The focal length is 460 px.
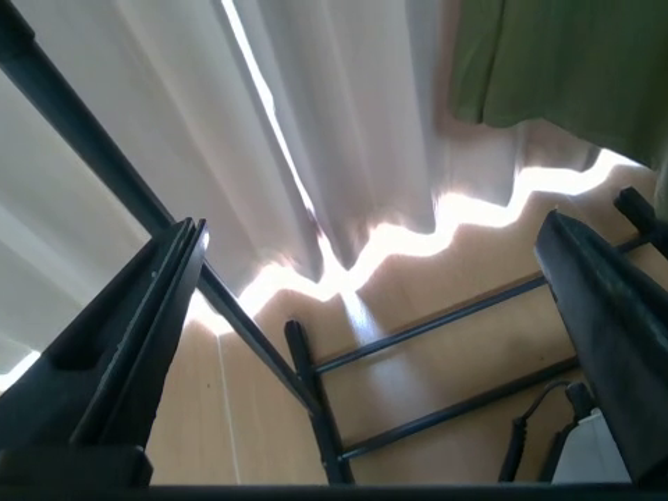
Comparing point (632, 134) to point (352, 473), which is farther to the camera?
point (352, 473)

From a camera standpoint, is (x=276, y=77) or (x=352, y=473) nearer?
(x=276, y=77)

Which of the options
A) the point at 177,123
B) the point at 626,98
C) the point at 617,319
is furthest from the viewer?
the point at 177,123

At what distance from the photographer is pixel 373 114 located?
707mm

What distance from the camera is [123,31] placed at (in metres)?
0.514

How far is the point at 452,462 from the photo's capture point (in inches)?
30.33

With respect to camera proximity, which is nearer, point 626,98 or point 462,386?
point 626,98

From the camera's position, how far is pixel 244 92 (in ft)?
1.924

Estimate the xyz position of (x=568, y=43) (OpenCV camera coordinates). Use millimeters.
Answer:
(250, -221, 476)

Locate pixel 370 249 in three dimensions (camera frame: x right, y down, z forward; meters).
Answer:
(0.079, -0.002, 0.986)

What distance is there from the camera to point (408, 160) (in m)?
0.797

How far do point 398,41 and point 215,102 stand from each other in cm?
25.9

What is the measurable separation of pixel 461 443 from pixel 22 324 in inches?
33.03

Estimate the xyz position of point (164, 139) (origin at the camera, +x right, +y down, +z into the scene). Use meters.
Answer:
(-0.241, -0.158, 0.640)

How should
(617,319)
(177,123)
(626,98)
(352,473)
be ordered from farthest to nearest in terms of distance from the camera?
1. (352,473)
2. (177,123)
3. (626,98)
4. (617,319)

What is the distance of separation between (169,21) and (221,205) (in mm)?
335

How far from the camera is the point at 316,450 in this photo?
2.742 ft

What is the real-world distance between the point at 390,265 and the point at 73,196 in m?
0.618

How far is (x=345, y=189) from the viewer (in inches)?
32.49

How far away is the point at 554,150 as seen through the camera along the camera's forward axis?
0.942 m

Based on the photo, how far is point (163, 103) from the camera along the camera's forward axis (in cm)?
59.7

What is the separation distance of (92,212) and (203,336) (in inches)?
15.95

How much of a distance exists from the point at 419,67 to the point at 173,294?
583 millimetres
